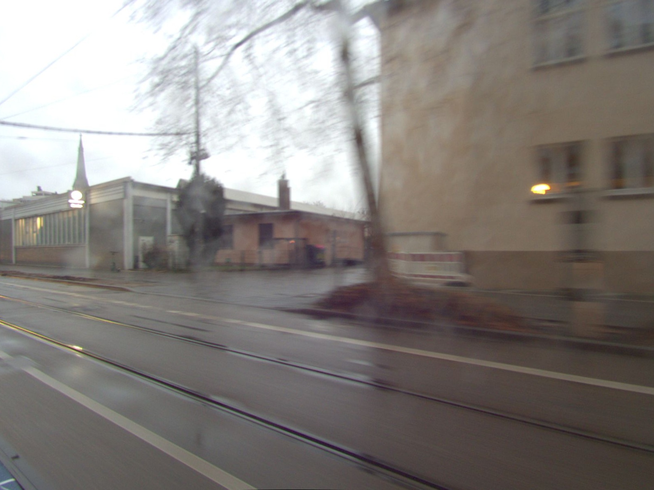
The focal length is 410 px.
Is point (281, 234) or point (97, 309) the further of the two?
point (281, 234)

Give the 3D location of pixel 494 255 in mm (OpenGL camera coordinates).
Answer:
(5001, -287, -12694)

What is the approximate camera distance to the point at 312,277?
58.1 ft

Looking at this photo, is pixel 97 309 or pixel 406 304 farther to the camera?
pixel 97 309

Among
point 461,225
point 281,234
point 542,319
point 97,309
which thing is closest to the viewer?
point 542,319

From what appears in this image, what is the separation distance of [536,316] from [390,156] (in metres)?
15.3

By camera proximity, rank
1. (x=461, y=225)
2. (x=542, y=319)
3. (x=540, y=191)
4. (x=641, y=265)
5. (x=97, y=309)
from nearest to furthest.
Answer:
(x=542, y=319) → (x=97, y=309) → (x=641, y=265) → (x=540, y=191) → (x=461, y=225)

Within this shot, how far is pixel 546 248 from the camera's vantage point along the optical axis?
1212cm

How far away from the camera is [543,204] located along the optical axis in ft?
39.9

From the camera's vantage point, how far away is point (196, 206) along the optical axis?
72.3 ft

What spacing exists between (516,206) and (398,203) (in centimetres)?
955

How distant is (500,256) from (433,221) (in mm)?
8565

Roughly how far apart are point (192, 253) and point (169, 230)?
22.5 ft

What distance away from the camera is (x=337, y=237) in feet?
99.5

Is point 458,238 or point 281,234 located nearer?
point 458,238

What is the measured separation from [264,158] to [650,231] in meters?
10.6

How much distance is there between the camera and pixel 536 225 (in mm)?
12235

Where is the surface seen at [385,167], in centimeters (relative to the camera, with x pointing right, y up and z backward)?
(308, 401, -2204)

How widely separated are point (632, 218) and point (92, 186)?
30.5m

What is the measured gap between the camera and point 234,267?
22763 mm

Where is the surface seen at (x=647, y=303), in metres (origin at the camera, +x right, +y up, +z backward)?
(8.31, -1.48, -11.29)

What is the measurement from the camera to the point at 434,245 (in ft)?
54.9

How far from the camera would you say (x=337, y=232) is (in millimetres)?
30425
